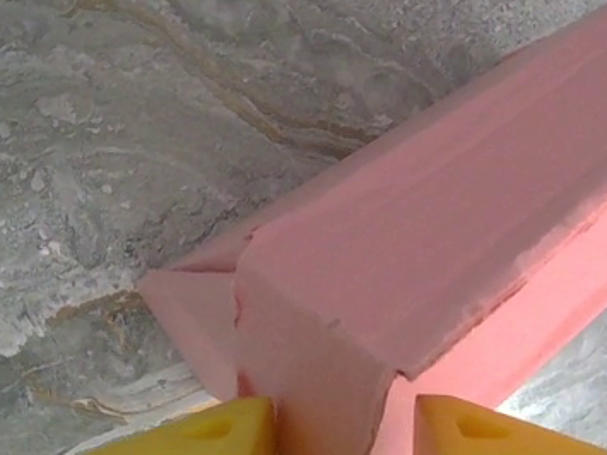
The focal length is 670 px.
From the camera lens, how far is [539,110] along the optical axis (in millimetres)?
114

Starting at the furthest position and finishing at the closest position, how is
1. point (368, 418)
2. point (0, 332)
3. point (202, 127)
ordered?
point (202, 127)
point (0, 332)
point (368, 418)

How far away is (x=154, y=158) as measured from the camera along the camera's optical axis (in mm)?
199

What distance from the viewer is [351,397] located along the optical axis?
0.274 ft

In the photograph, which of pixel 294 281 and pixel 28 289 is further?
pixel 28 289

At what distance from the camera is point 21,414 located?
183mm

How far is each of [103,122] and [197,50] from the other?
36 millimetres

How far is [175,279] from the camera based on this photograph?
0.182 meters

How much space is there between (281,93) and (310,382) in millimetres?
139

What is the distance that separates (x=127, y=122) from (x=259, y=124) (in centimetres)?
4.0

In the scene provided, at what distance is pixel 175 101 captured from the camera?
201 millimetres

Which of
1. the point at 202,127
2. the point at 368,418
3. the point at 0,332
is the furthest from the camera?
the point at 202,127

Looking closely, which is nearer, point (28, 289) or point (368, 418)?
point (368, 418)

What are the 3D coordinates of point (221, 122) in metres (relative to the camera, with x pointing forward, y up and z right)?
(0.206, 0.032, -0.025)

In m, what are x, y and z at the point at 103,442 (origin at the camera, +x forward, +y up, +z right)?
(0.191, -0.059, -0.055)

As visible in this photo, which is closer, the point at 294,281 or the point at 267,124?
the point at 294,281

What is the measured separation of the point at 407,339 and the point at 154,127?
0.140 metres

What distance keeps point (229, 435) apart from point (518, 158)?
0.198 feet

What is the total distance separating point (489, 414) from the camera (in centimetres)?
8.2

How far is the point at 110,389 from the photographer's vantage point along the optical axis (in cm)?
19.2

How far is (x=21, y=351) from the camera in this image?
184mm

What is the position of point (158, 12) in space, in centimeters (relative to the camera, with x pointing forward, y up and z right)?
(20.0, 6.5, -4.4)

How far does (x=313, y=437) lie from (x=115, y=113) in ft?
0.430
